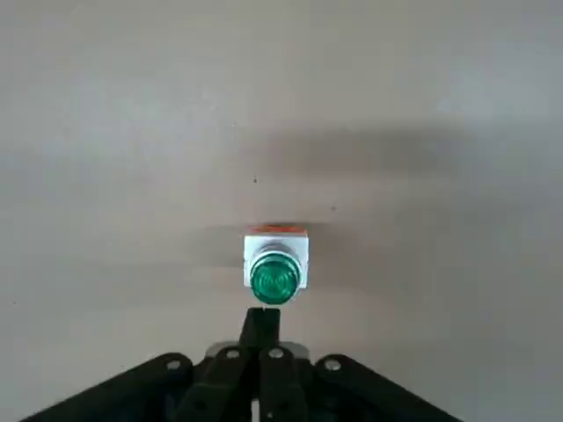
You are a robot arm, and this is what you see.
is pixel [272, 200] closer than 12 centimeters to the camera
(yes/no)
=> No
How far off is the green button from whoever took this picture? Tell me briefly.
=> Around 18.2 centimeters.
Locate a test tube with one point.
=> I can't see the test tube here.
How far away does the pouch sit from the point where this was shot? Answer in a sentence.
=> I can't see the pouch here.
